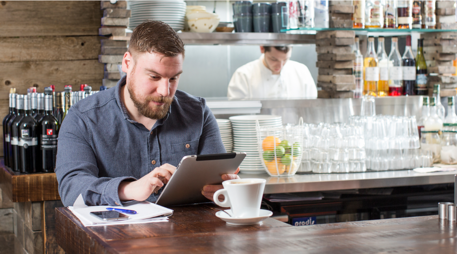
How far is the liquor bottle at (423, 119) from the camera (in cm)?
292.0
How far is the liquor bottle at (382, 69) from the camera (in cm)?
295.9
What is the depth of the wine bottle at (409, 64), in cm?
293.2
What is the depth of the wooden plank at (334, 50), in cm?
271.7
